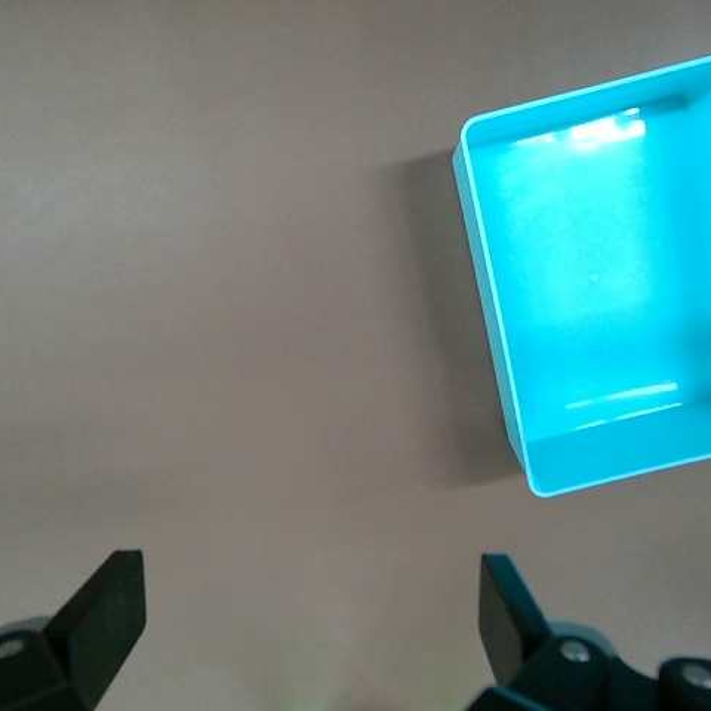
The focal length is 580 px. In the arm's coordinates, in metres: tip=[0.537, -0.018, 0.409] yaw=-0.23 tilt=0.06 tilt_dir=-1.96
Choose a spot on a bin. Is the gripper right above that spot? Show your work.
Bin: pixel (648, 454)
Spot straight below the gripper: (343, 344)
Gap right in the image ≈ 0.270 m
Gap up in the image ≈ -0.088 m
Image right, in the arm's axes = (cos(yaw), sin(yaw)) = (cos(-0.23), sin(-0.23)) = (0.974, -0.228)
Image up, in the arm's axes = (-sin(yaw), cos(yaw)) = (0.228, 0.974)
Move = gap right * image right + gap up * image up = 0.270 * (0.974, -0.228) + (-0.088) * (0.228, 0.974) = (0.243, -0.147) m
New position = tip + move = (0.537, -0.018) + (0.243, -0.147) = (0.780, -0.165) m
Distance to move = sqrt(0.243^2 + (-0.147)^2) = 0.284 m
Lined up (within 0.02 m)? 0.284 >= 0.02, so no
